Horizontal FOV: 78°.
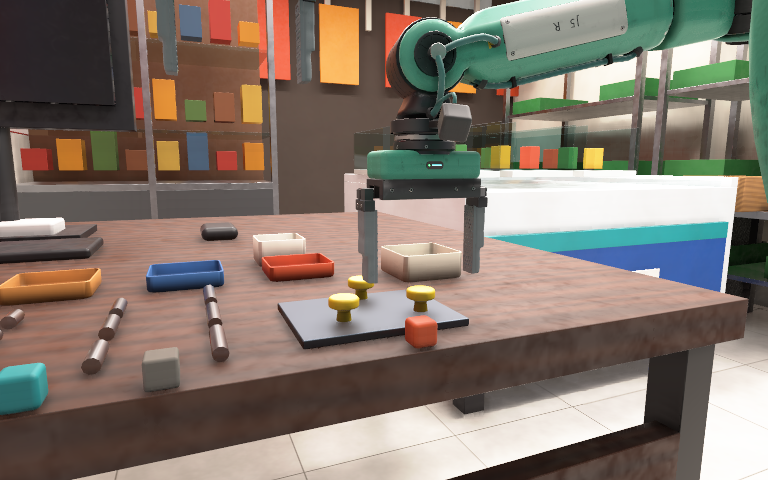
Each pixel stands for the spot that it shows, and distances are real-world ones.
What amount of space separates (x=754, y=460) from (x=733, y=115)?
9.633 feet

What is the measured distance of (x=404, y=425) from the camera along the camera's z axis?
6.365 feet

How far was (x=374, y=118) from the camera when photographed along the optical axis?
5528 mm

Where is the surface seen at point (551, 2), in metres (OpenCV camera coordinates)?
(0.163, -0.231, 0.461)

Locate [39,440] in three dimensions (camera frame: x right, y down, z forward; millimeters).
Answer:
(-264, 154, 363)

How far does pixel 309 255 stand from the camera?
885 mm

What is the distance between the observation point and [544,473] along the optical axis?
606 mm

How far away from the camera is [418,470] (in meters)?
1.653

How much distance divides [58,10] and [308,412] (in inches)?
48.10

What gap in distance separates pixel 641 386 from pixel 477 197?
2.259 m

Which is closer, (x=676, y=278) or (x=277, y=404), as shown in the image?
(x=277, y=404)

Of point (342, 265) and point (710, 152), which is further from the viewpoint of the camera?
point (710, 152)

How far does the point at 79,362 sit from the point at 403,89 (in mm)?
412

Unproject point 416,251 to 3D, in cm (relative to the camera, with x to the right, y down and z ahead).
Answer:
(6.1, 2.2, 88.6)

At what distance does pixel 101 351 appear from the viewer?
448mm

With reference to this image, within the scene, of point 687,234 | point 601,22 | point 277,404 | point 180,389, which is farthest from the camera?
point 687,234

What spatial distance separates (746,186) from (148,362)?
114.45 inches

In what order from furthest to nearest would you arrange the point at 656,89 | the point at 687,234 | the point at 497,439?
the point at 656,89, the point at 687,234, the point at 497,439

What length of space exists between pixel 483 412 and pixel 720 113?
340.1 cm

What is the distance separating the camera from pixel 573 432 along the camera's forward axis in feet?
6.208

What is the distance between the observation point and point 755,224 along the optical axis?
3.368 meters

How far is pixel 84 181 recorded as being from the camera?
331.6cm

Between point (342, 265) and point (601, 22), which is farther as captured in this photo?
point (342, 265)
